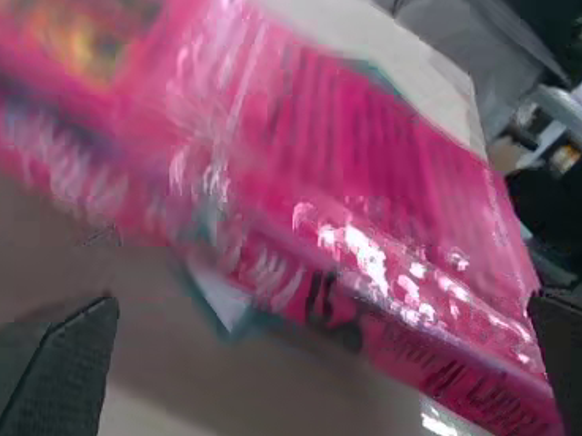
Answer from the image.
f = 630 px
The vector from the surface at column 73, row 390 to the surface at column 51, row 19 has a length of 5.3 inches.
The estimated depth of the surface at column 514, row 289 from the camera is 9.3 inches.
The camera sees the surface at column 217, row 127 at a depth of 7.8 inches.
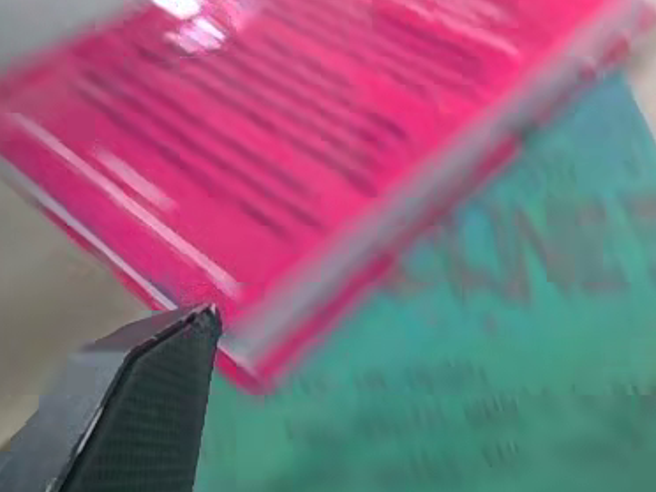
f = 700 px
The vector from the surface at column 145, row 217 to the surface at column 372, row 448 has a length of 3.6 inches.
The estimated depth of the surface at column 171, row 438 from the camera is 3.3 inches.
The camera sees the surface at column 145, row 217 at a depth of 8.0 inches.
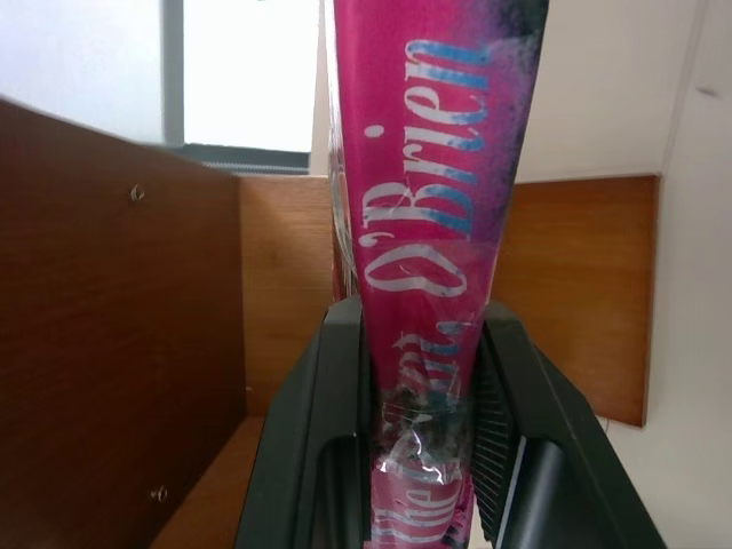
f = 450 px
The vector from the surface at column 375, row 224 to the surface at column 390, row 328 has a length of 0.6 inches.
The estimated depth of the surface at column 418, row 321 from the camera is 2.5 inches.
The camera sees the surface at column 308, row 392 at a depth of 2.6 inches.
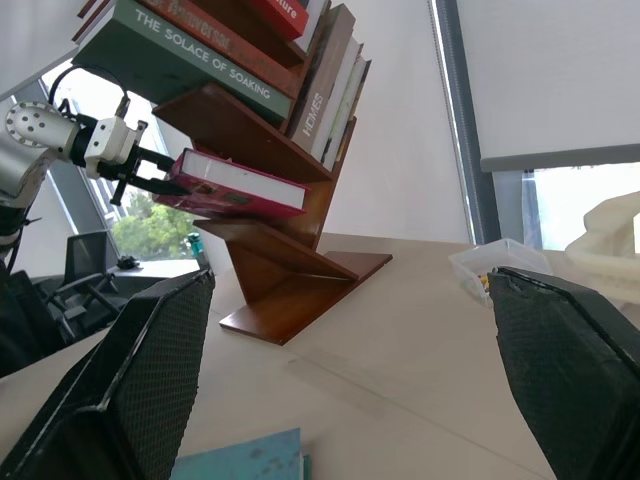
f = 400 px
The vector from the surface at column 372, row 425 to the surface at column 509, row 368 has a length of 11.1 inches.
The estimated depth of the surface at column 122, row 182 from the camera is 18.8 inches.
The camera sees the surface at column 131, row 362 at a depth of 2.5 inches.
